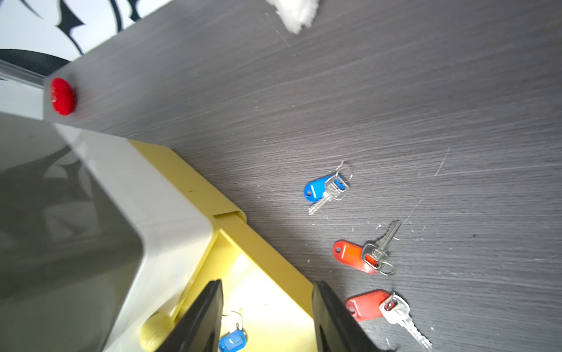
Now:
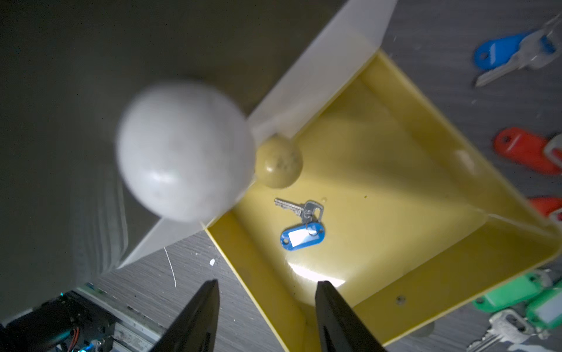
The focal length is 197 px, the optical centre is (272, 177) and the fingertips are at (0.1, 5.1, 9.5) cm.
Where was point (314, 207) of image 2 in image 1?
[236, 316]
